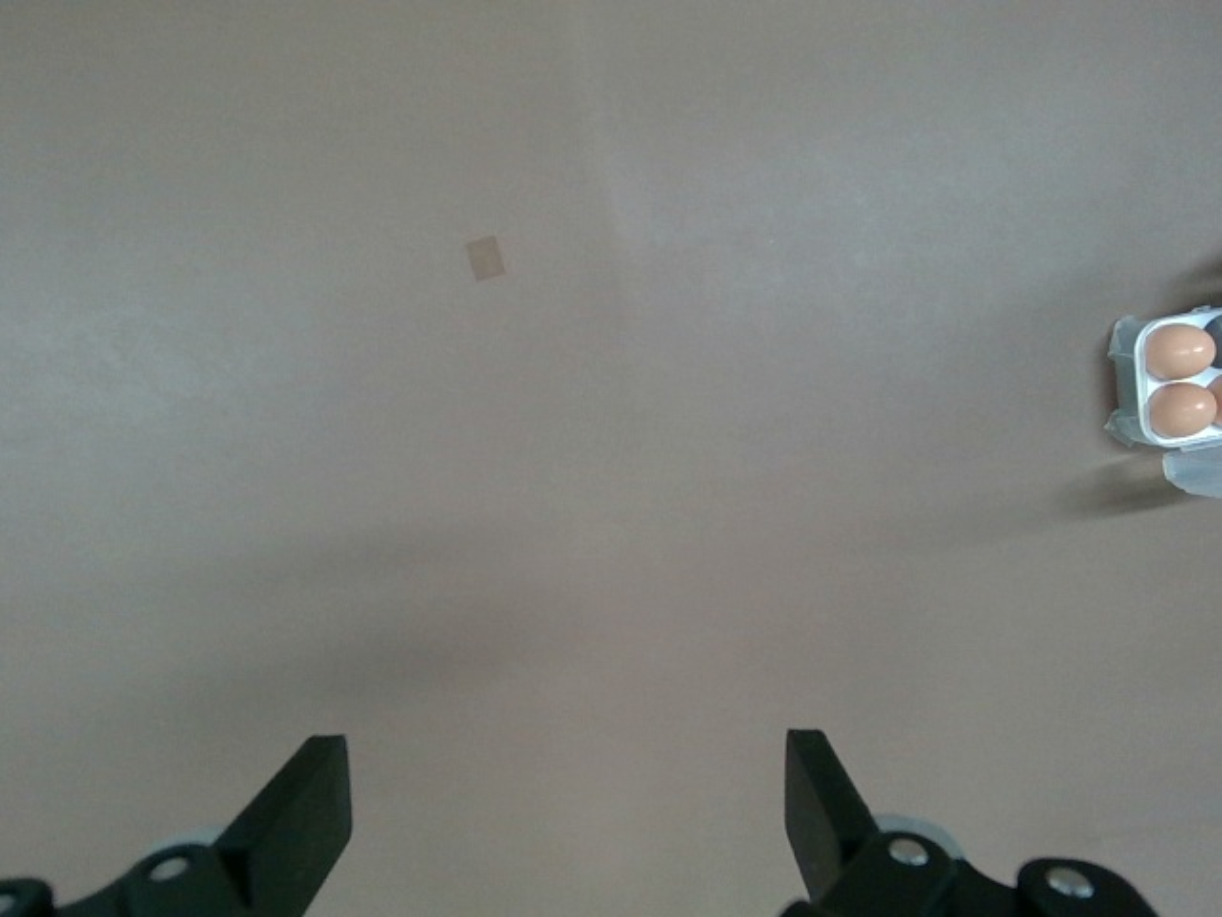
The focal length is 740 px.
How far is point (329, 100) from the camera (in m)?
0.539
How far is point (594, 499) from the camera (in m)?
0.585
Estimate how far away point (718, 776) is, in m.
0.620
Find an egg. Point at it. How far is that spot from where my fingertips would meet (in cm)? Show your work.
Where the fingertips would meet: pixel (570, 746), depth ≈ 16.4 cm
Egg: pixel (1180, 348), depth ≈ 53.9 cm
Forward = object depth - fingertip depth = 53.9 - 16.4 = 37.5 cm
Right of the fingertips ≈ 42.5 cm
Down from the fingertips ≈ -14.9 cm
Distance = √(forward² + right² + down²) = √(37.5² + 42.5² + (-14.9)²) = 58.6 cm
